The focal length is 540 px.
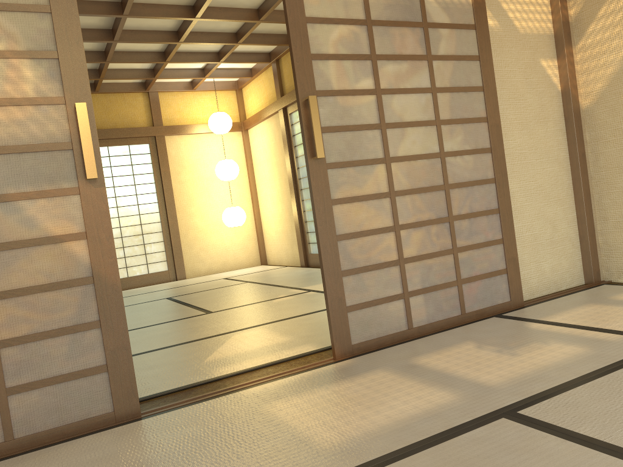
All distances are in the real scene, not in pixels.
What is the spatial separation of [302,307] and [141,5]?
11.3ft

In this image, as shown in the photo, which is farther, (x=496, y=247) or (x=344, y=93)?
(x=496, y=247)

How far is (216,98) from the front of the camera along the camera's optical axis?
8.12m

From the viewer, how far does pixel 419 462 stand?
1.50 meters

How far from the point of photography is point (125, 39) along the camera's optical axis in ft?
19.6

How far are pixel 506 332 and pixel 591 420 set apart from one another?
1095 mm

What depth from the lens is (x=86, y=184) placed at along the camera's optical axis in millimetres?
2159

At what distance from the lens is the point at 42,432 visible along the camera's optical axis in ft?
6.77

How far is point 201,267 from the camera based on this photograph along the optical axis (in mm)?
8472

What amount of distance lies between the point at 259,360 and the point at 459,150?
1609 mm

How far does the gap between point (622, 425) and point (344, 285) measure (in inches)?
54.8

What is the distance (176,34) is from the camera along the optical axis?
245 inches

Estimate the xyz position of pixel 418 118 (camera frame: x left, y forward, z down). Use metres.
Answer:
(-0.59, 2.94, -0.63)

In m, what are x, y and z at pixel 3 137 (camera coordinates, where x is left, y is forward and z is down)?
(1.17, 2.04, -0.36)

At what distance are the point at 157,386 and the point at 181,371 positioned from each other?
9.1 inches

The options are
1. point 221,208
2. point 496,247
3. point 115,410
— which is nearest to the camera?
point 115,410

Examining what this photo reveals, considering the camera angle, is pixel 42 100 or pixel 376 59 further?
pixel 376 59

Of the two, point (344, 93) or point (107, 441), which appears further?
point (344, 93)

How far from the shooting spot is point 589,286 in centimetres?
355

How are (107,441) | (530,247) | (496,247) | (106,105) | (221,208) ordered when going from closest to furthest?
(107,441), (496,247), (530,247), (106,105), (221,208)

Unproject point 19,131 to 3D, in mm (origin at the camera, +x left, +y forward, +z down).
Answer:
(1119, 2065, -392)

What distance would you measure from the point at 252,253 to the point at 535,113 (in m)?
5.99

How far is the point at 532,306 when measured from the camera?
10.5ft
